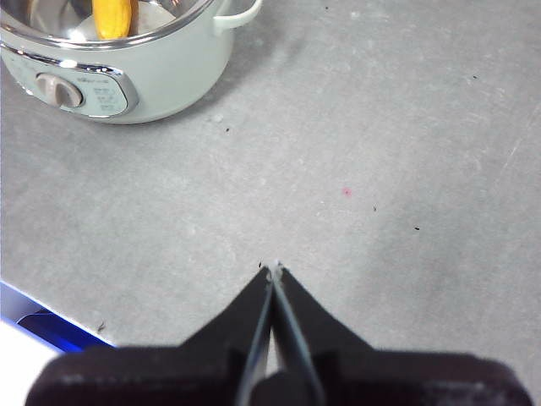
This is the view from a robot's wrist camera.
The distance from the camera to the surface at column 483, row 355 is 40.3 centimetres.
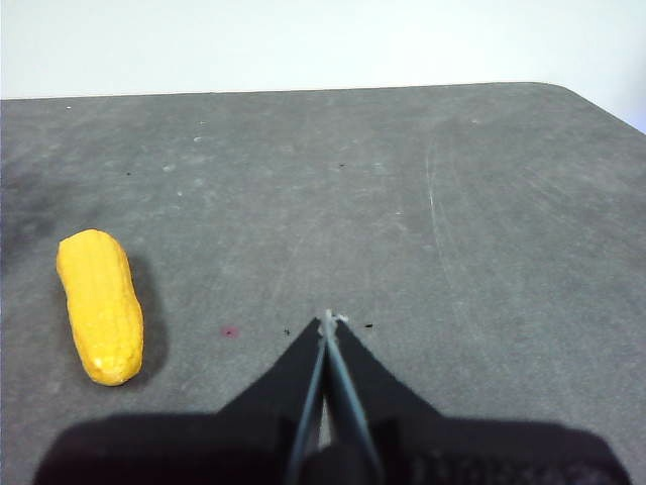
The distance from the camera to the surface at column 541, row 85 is 74.1 centimetres.
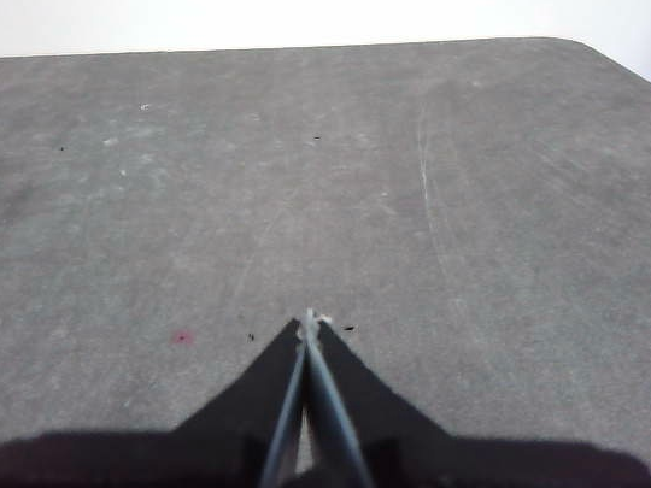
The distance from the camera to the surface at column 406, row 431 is 8.2 centimetres.
